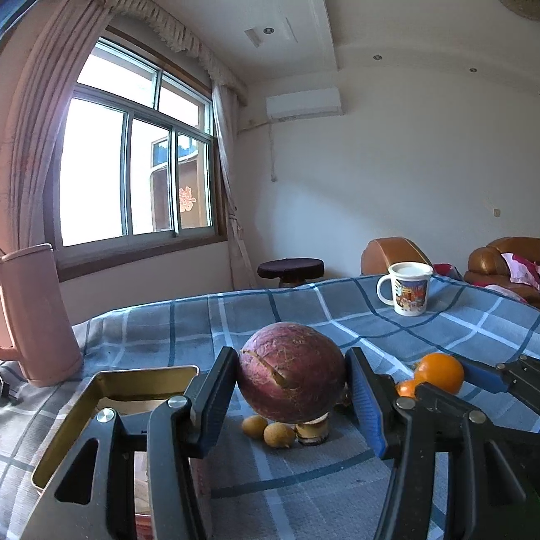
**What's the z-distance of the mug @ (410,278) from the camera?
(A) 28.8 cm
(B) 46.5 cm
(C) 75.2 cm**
B

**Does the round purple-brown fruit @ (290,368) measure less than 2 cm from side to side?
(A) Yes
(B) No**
B

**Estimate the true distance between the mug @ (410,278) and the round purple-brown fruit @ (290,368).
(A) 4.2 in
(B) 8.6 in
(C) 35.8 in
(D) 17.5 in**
D

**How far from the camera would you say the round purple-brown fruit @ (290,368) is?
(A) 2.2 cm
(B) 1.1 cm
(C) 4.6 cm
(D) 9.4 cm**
D

